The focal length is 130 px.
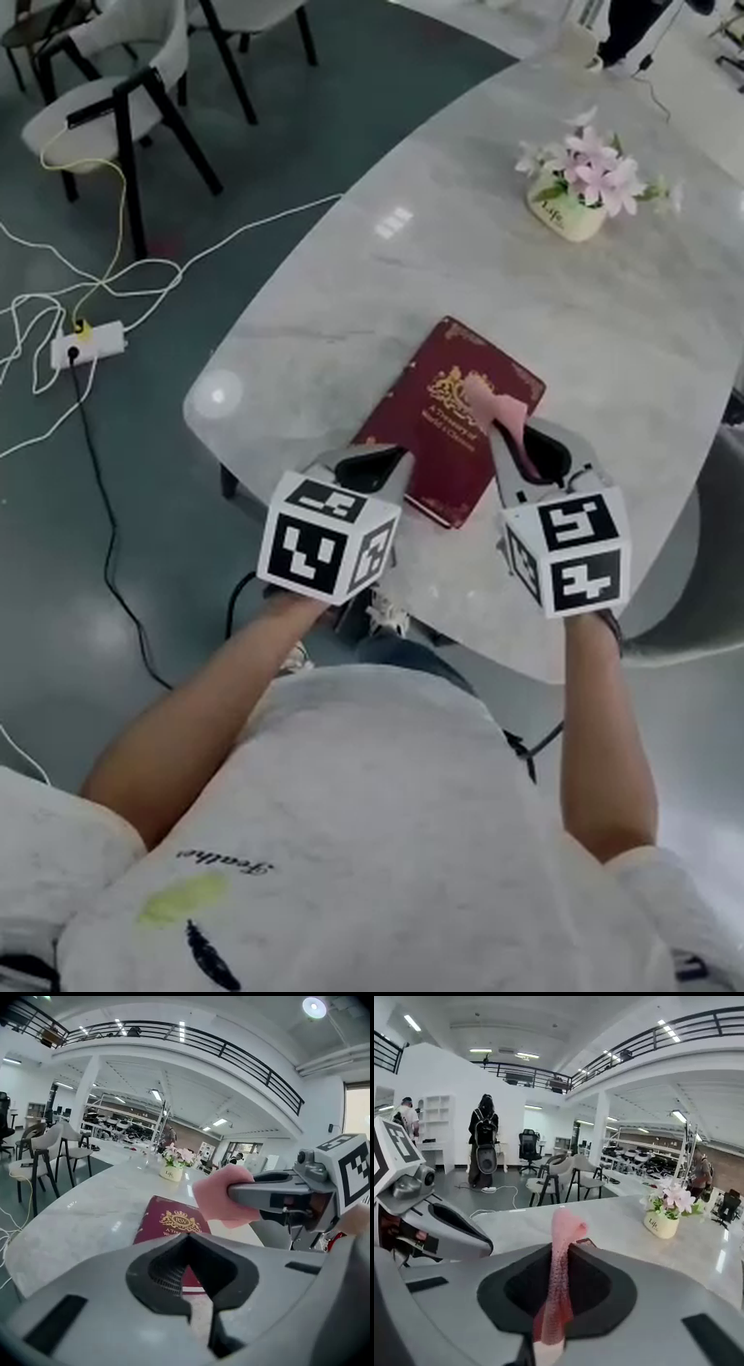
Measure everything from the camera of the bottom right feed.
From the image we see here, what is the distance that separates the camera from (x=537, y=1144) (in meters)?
3.571

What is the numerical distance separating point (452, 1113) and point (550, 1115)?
11.130ft

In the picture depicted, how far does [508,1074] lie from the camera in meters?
3.679

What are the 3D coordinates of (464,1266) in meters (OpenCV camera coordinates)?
(-0.049, 0.044, 0.049)

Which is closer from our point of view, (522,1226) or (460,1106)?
(522,1226)

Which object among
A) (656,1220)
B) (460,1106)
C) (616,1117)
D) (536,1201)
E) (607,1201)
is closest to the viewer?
(656,1220)

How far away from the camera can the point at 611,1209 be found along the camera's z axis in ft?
1.705

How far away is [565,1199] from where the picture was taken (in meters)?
2.026

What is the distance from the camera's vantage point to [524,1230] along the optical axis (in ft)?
1.141

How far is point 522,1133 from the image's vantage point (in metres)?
3.206

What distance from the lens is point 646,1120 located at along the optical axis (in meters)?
2.005

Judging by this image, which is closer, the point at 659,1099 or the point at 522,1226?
the point at 522,1226

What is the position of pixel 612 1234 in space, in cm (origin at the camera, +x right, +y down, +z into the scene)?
(17.1, 17.2, 36.7)

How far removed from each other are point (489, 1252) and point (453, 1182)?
2851 mm

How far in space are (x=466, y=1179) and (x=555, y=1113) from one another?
13.234 ft

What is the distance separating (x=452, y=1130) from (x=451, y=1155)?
646 millimetres

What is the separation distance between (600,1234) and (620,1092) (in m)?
4.101

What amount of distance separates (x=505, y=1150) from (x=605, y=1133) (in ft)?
8.634

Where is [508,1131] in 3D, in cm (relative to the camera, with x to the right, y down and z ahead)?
(-136.0, -131.2, 310.7)

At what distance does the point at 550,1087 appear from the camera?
4.231 meters

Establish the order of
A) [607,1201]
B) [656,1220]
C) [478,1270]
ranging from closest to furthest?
1. [478,1270]
2. [656,1220]
3. [607,1201]

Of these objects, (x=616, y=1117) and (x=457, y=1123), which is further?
(x=616, y=1117)

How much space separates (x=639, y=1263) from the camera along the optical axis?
57mm
